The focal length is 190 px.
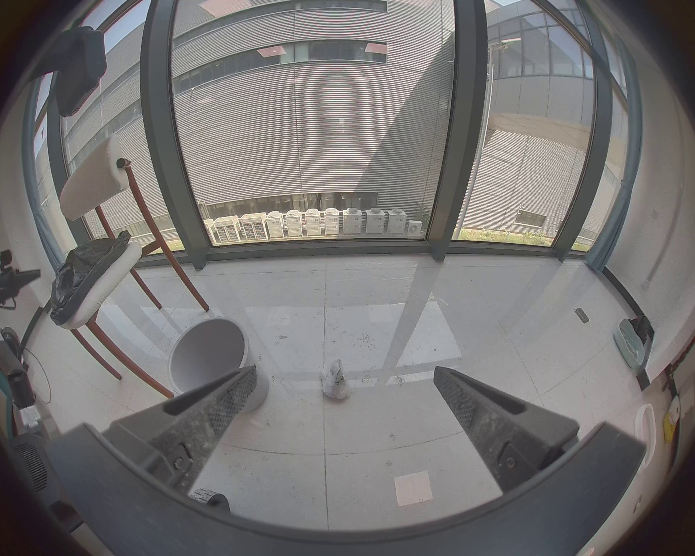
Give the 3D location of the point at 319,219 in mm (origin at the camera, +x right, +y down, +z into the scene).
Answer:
(-153, -326, 1013)

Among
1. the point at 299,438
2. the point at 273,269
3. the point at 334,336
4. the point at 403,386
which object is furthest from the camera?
the point at 273,269

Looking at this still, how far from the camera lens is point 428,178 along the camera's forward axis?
86.9 cm

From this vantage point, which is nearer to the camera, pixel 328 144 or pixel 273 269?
pixel 328 144

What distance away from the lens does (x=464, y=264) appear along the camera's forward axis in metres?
1.021

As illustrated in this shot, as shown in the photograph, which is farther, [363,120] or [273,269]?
[273,269]

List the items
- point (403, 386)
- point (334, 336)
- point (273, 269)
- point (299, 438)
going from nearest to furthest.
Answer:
point (299, 438), point (403, 386), point (334, 336), point (273, 269)

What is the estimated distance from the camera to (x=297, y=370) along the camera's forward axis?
0.584 m

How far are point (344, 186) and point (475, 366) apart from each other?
38.59 inches

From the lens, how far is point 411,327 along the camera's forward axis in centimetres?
71.6

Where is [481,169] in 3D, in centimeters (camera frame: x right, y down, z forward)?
(74.6, -60.1, 81.3)

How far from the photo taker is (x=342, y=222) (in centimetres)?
102.9

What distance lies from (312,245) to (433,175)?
0.765m

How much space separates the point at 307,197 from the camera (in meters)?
0.921

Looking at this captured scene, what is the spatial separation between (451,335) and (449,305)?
0.164 meters

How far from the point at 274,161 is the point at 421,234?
2.997ft

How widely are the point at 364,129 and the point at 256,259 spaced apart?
90.8cm

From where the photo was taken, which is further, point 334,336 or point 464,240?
point 464,240

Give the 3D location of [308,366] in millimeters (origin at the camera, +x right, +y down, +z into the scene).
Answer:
(-131, 298, 599)

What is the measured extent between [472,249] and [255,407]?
53.42 inches

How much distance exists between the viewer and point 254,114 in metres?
0.618

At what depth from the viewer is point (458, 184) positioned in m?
0.695

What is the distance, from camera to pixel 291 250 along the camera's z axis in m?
1.053
